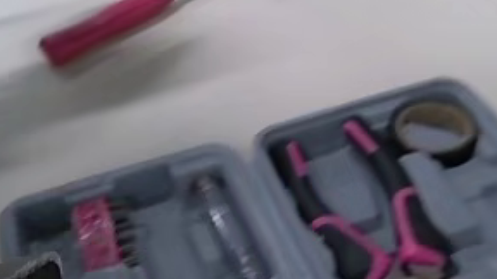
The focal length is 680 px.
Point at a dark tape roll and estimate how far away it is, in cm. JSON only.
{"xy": [449, 117], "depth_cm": 34.5}
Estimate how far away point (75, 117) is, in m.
0.399
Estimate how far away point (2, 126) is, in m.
0.401
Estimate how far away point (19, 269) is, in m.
0.089
